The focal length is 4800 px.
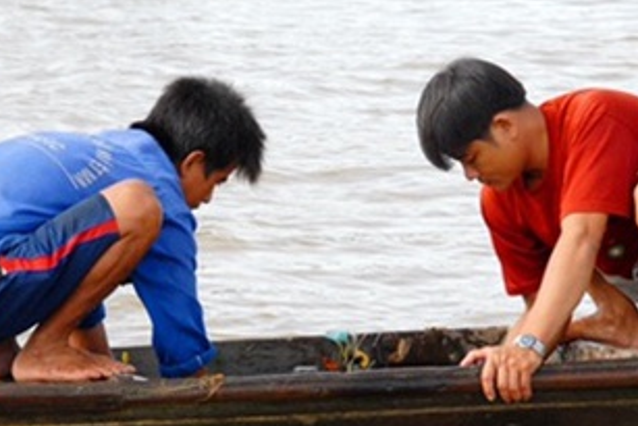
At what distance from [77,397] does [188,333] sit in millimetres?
306

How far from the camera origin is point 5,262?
34.5ft

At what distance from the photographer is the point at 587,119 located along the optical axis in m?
10.7

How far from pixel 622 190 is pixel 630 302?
43.5 inches

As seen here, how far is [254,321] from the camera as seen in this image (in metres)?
16.7

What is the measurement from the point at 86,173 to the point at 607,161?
3.80 feet

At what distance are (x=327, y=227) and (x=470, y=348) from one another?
22.5 feet

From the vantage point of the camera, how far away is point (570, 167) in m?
10.8

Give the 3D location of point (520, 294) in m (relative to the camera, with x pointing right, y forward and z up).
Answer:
(0.49, 11.69, -0.20)

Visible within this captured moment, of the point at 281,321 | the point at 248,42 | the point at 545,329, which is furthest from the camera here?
the point at 248,42

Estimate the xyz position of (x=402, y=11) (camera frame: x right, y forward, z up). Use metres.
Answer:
(0.49, 28.06, 1.18)

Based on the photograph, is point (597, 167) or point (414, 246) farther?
point (414, 246)

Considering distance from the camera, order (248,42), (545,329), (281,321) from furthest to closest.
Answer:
(248,42) > (281,321) > (545,329)

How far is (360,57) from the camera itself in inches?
1006

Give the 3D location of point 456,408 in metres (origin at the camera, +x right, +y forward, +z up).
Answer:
(0.31, 10.80, -0.44)

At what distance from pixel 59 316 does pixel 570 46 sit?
15400 millimetres

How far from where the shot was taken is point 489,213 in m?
11.4

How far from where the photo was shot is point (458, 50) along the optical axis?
26.1m

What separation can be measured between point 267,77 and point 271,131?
2354 mm

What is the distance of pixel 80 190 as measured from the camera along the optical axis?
10.6 metres

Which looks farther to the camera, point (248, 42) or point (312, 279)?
point (248, 42)

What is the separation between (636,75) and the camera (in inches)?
973

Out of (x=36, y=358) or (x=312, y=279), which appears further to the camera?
(x=312, y=279)
